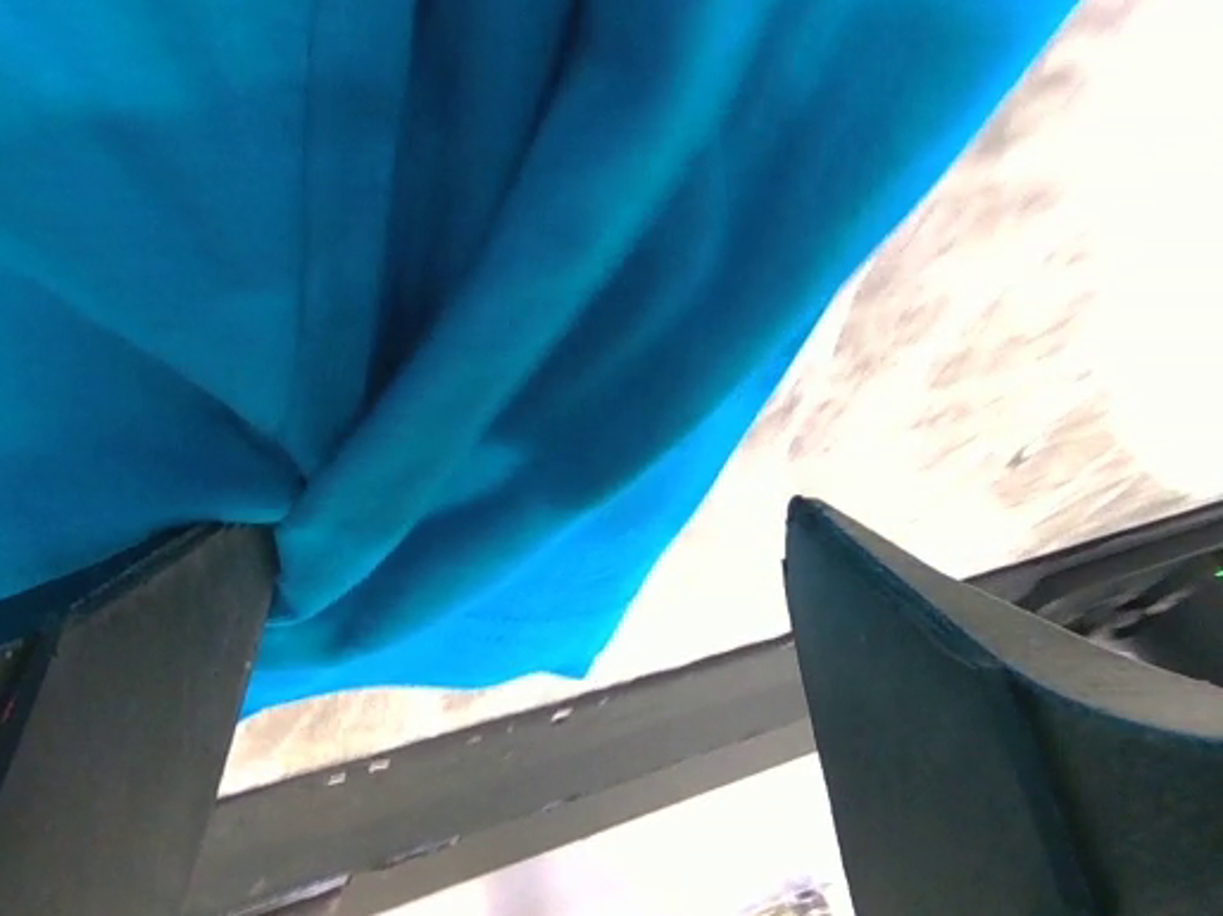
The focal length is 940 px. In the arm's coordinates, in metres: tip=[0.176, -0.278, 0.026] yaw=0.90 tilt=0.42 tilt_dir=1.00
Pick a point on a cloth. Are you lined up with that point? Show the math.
Cloth: pixel (389, 193)
Where the gripper would land: (516, 492)
Offset right in the picture ≈ -0.010 m
Offset up in the picture ≈ 0.055 m
Picture right, in the arm's axes = (cos(yaw), sin(yaw)) = (cos(0.90), sin(0.90)) = (0.622, 0.783)
Picture up, in the arm's axes = (-sin(yaw), cos(yaw)) = (-0.783, 0.622)
Move = offset right * picture right + offset up * picture up = -0.010 * (0.622, 0.783) + 0.055 * (-0.783, 0.622) = (-0.049, 0.026) m
New position = tip + move = (0.176, -0.278) + (-0.049, 0.026) = (0.127, -0.252) m
Distance to move = sqrt((-0.049)^2 + 0.026^2) = 0.055 m
Lined up (within 0.02 m)? 0.055 >= 0.02, so no
